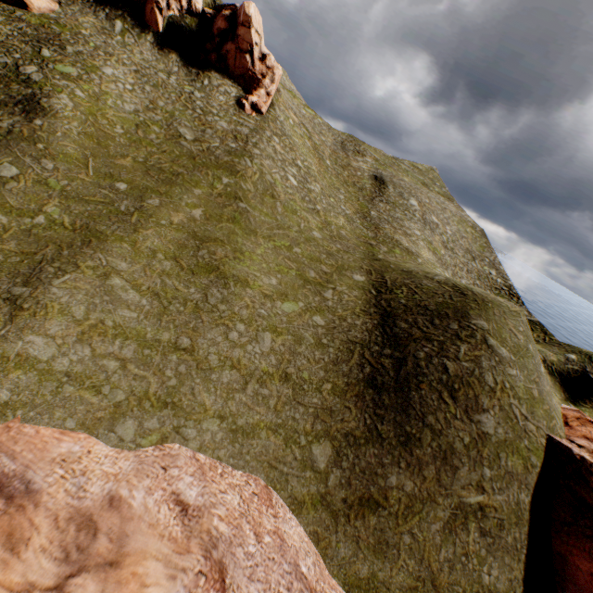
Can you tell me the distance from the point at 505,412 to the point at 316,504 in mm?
13730

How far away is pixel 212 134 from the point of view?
31.3m

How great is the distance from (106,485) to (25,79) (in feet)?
105

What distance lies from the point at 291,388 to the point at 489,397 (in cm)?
1309

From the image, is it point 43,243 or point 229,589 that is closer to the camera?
point 229,589

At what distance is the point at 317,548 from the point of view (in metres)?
14.4

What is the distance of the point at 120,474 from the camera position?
40.5ft

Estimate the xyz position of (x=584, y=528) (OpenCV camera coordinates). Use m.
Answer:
(16.97, 13.69, 17.48)

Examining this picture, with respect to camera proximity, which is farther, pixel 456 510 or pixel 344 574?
pixel 456 510

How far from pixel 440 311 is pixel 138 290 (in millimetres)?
21522

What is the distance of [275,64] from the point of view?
39875mm

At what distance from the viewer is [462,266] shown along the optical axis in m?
46.6

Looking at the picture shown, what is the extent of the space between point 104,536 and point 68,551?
3.73 feet

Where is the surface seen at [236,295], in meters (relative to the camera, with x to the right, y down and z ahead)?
(-4.20, -0.10, 20.86)

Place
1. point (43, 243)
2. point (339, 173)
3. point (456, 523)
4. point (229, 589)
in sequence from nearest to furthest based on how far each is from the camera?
point (229, 589) < point (456, 523) < point (43, 243) < point (339, 173)

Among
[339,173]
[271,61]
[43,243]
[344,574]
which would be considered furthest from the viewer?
[339,173]

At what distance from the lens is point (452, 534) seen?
16.2 m

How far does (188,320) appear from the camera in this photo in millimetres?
18500

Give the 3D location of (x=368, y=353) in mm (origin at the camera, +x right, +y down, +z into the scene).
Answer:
(5086, 4036, 21000)

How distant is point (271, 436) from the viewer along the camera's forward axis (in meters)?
16.7

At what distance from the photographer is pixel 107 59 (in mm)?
29953

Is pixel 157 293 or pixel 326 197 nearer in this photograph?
pixel 157 293

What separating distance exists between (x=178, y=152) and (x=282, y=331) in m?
20.2
